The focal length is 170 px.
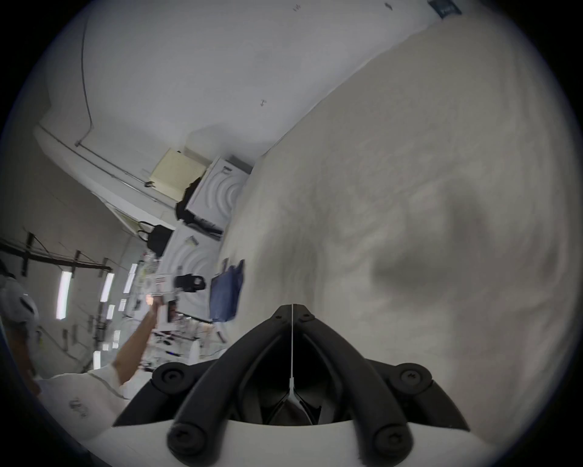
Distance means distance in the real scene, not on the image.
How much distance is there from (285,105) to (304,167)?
30.62 inches

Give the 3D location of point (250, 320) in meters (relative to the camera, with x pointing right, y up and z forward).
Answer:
(-0.102, -0.215, 0.385)

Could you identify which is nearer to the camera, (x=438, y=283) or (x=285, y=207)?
(x=438, y=283)

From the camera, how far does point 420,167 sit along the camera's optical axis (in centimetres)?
17.9

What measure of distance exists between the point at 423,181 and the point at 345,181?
0.152 metres

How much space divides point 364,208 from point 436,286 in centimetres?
15.2

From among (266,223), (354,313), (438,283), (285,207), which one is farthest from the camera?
(266,223)

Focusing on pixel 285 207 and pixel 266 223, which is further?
pixel 266 223

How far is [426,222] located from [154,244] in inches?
55.84

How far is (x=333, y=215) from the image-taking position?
29.4 centimetres

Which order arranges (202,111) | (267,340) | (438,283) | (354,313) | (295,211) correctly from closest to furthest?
(267,340), (438,283), (354,313), (295,211), (202,111)

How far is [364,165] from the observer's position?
0.275m

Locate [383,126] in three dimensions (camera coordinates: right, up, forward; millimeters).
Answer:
(180, 208, 263)

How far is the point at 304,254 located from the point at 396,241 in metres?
0.172

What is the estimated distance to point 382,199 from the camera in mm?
219

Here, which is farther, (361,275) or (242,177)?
(242,177)

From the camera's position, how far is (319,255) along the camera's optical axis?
0.282 metres

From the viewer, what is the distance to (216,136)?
1.252 m

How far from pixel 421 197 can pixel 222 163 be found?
1.474 m

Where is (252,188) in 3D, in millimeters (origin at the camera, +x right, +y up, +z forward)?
(-225, 255, 947)

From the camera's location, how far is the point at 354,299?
196mm

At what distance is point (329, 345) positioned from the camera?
0.210 ft

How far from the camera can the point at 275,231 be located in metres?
0.461
